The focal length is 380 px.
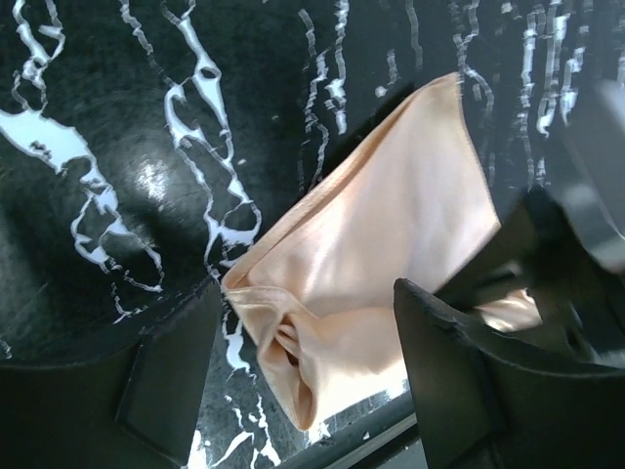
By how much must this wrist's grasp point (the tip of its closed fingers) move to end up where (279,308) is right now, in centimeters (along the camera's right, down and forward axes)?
(-1.4, 1.3, 2.9)

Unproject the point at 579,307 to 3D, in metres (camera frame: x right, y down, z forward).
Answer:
(0.093, 0.024, 0.132)

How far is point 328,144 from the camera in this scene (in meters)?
0.193

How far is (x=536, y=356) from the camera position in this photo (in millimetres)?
76

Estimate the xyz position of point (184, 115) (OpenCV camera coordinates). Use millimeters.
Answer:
(-52, -49, 151)

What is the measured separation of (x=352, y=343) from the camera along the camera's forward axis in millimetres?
179

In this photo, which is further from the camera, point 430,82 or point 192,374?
point 430,82

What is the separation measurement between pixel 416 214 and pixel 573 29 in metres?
0.242

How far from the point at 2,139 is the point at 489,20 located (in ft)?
0.914

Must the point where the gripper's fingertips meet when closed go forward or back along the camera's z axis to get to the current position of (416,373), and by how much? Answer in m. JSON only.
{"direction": "back", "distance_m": 0.029}

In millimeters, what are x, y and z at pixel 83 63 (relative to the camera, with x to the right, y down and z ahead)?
(-79, -60, 130)

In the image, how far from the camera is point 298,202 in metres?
0.187

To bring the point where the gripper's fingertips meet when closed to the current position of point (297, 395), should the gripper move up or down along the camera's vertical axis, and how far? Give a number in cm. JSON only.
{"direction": "down", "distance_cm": 5.0}

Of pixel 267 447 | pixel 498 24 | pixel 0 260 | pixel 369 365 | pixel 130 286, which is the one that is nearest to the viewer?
pixel 0 260

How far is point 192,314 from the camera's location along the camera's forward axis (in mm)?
109

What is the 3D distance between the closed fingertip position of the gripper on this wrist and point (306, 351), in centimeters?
3.4

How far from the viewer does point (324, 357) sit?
16.6 centimetres

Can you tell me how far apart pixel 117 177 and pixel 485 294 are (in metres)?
0.177

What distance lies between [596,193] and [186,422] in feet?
0.413

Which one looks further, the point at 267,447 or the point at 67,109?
the point at 267,447

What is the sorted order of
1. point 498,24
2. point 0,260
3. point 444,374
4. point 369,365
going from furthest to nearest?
point 498,24
point 369,365
point 0,260
point 444,374

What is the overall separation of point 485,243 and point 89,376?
0.168 m

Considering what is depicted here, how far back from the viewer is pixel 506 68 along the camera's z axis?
10.68 inches

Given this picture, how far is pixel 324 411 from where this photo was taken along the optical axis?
162 mm

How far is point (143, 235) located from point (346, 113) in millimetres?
115

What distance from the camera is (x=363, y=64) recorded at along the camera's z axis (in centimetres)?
19.8

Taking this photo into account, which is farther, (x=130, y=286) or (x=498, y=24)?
(x=498, y=24)
